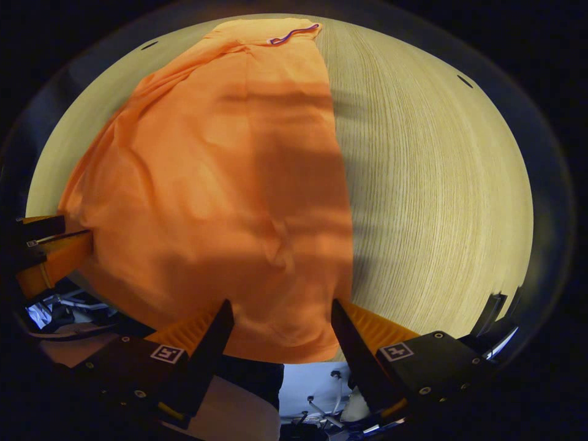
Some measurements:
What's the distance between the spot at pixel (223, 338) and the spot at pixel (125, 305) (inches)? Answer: 4.8 in.
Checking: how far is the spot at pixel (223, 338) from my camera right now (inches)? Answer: 4.3 in.
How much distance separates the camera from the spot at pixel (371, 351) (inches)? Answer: 2.8 in.
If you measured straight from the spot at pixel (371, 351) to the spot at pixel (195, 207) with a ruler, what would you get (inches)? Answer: 6.3 in.
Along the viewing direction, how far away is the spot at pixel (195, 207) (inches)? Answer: 5.4 in.
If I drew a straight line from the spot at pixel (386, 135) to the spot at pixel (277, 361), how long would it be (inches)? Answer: 10.4 in.
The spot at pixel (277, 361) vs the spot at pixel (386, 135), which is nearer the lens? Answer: The spot at pixel (277, 361).
